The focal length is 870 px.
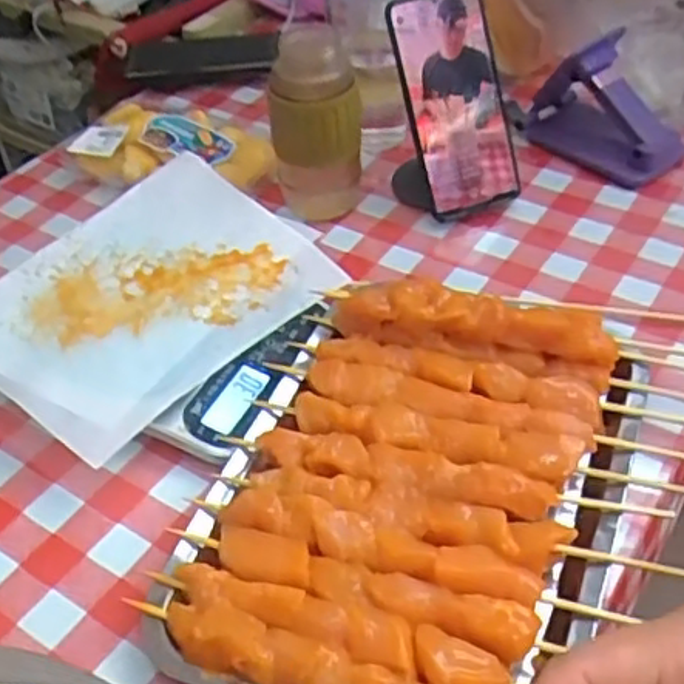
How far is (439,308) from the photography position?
0.53m

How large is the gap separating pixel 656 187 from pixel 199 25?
50.2 centimetres

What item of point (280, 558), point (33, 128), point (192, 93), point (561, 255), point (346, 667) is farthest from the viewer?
point (33, 128)

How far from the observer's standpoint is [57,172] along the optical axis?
2.471ft

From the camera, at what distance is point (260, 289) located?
0.58 meters

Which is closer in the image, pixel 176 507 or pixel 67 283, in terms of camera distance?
pixel 176 507

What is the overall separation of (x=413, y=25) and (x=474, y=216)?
14.4cm

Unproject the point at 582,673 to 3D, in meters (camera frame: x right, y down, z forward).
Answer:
(0.075, 0.104, 0.273)

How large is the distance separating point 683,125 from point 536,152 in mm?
111

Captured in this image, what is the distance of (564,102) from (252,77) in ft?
0.95

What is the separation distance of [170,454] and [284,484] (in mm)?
91

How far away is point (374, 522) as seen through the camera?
1.469 feet

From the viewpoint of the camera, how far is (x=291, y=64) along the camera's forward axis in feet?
1.97

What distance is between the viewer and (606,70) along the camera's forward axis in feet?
2.09

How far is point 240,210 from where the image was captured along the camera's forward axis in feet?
2.06

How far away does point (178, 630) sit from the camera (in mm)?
409

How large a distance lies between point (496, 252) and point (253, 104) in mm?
310

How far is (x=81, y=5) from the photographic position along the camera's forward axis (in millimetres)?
1038

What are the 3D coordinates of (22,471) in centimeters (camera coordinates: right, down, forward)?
(-19.5, 7.9, 52.3)

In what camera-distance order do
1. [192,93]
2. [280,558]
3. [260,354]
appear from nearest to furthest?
1. [280,558]
2. [260,354]
3. [192,93]

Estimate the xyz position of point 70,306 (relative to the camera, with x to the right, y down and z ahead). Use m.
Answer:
(-0.181, -0.024, 0.570)

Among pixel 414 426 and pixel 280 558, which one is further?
pixel 414 426

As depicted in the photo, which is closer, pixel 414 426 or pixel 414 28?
pixel 414 426
